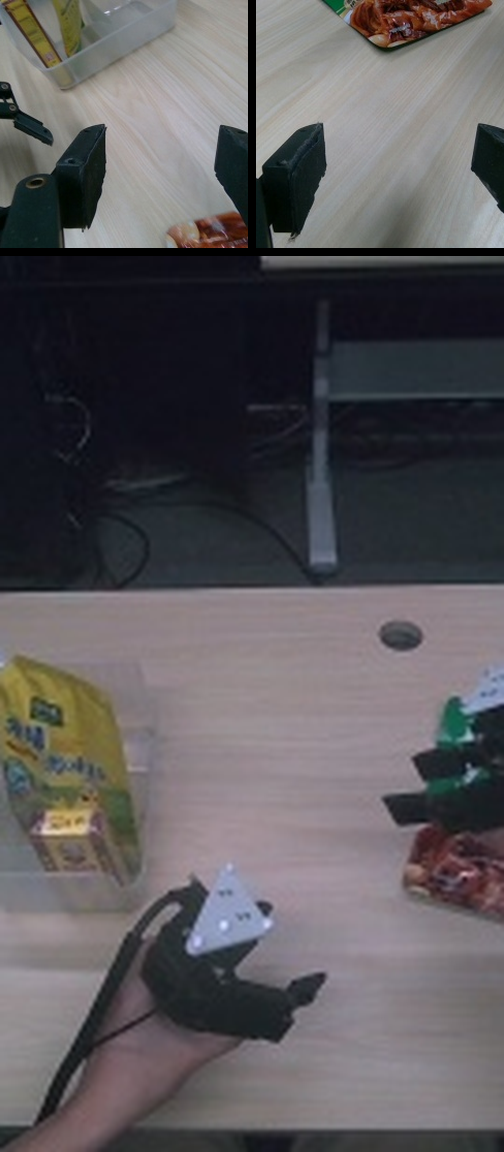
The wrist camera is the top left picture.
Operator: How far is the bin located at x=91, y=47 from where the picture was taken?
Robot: 29.2 centimeters.
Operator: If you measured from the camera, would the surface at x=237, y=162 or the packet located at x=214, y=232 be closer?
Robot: The surface at x=237, y=162.
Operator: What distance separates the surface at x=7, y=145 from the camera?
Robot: 30.8 centimeters.
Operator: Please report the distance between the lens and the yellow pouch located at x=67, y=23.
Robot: 27.8 centimeters.
